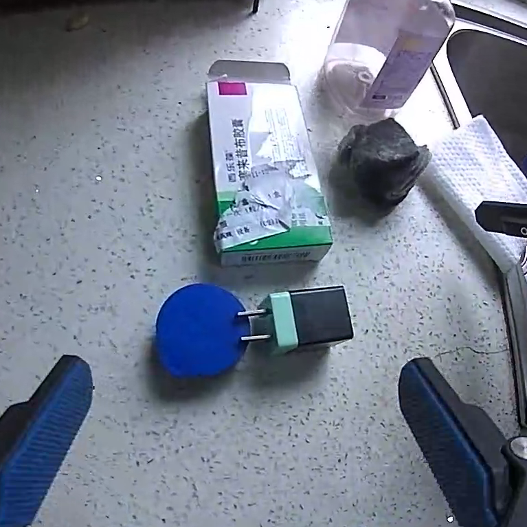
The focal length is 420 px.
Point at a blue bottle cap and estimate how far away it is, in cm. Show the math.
Pixel: (199, 332)
Edges: (155, 330), (248, 330)
Span in pixels = 248 − 155 = 93 px
Actual span ≈ 4.7 cm
Distance from the camera = focal length × actual span ÷ span in pixels = 420 × 4.7 ÷ 93 = 21.2 cm
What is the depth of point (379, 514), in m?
0.196
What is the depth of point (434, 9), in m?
0.201
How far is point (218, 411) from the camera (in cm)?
21.1
